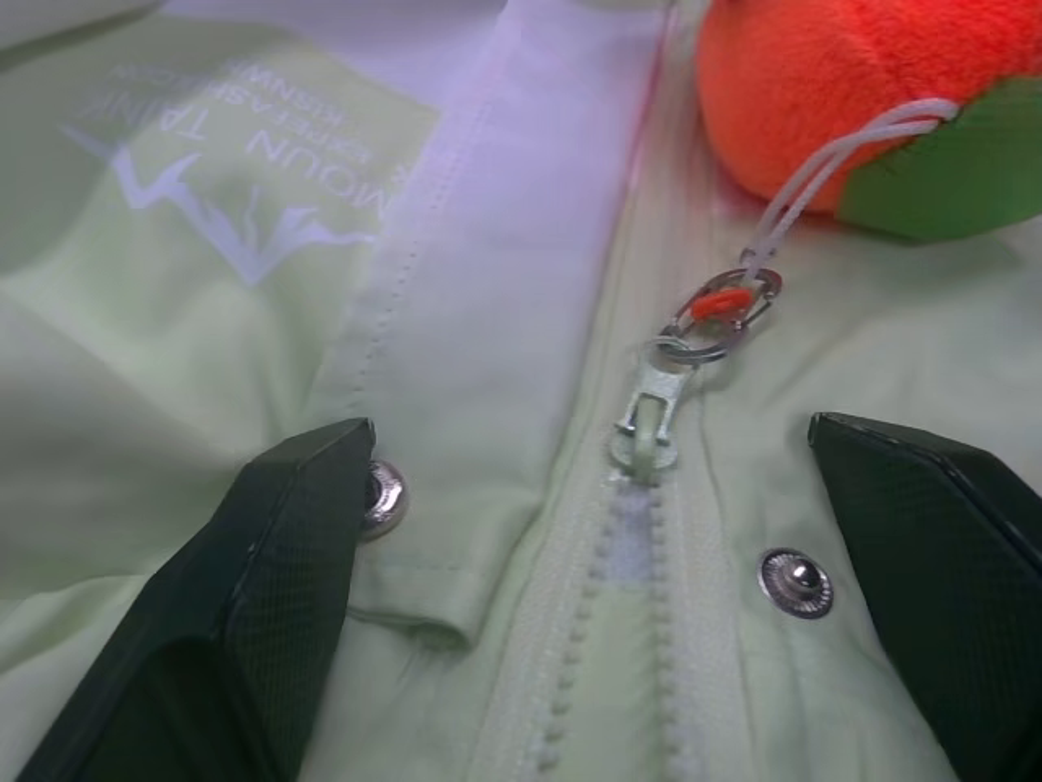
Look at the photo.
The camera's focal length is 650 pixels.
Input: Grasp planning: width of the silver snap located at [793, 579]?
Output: 1.1cm
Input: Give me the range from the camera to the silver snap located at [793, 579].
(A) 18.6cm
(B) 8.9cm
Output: B
